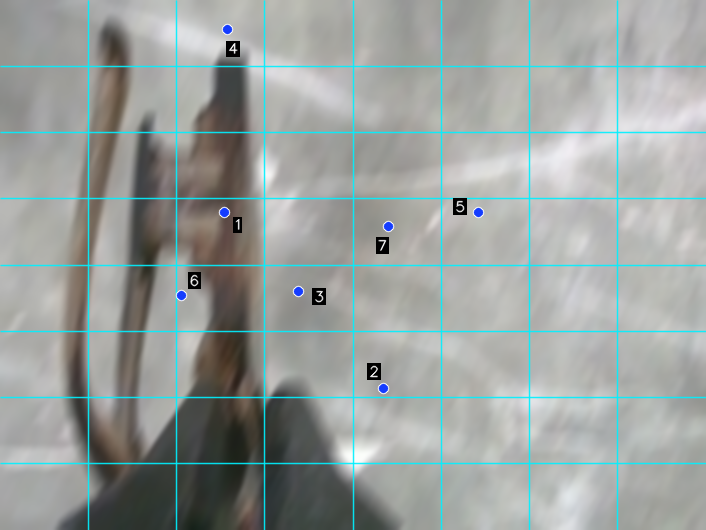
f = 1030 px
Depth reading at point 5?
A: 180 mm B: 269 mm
B: 269 mm
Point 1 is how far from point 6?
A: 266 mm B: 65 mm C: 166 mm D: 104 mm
C: 166 mm
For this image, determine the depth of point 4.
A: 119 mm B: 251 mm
B: 251 mm
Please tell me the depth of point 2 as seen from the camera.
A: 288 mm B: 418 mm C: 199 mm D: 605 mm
A: 288 mm
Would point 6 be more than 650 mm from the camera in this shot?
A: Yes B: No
B: No
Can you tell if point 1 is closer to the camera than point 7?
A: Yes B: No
A: Yes
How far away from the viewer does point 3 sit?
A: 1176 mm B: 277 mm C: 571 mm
B: 277 mm
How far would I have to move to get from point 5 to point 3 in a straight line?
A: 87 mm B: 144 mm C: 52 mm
C: 52 mm
